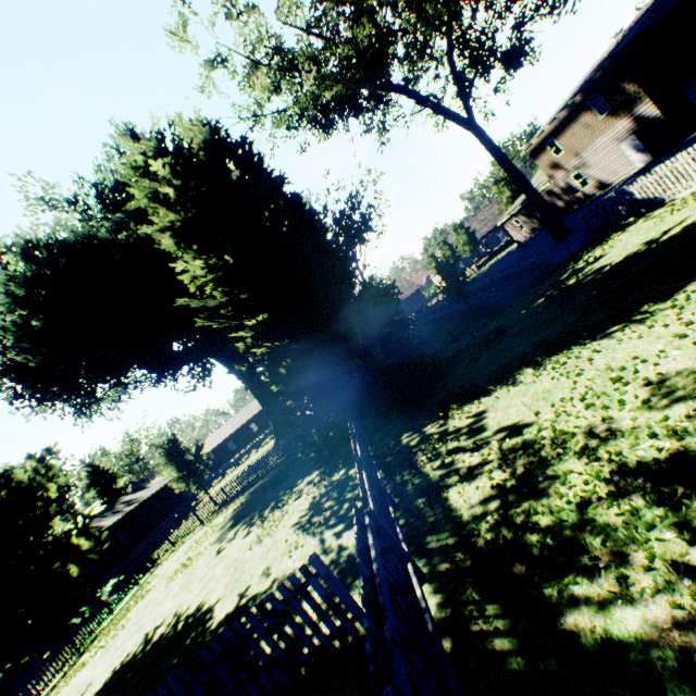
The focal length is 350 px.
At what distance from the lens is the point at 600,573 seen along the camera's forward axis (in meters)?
3.41

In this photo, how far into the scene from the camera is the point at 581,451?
4.91 meters

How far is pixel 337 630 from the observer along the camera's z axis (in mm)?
4871

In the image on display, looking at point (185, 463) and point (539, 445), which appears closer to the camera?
point (539, 445)

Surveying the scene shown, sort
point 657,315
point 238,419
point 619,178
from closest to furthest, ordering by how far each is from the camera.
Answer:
point 657,315 < point 619,178 < point 238,419

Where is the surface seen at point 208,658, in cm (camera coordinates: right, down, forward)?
(-193, 429, 480)

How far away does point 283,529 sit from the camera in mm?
11406

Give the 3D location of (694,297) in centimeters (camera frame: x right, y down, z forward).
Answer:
(630, -92, 633)

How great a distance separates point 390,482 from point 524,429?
3594 mm

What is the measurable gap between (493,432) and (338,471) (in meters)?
6.90

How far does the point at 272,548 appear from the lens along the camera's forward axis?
34.6 feet

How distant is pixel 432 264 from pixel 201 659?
61232 millimetres

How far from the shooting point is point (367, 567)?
3.53 m

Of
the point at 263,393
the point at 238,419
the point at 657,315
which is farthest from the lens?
the point at 238,419

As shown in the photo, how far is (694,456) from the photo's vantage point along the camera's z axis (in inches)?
148

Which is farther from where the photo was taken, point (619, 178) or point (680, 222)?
point (619, 178)

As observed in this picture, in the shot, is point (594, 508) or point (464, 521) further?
point (464, 521)

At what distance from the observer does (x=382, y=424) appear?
14.0 m

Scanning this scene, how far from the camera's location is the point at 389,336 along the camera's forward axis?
1416 cm

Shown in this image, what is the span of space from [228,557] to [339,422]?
6.49 m

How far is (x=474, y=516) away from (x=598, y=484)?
1.83 metres

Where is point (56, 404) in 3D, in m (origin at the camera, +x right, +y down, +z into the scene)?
(-23.43, 4.49, 27.92)

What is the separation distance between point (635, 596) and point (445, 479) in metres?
3.99
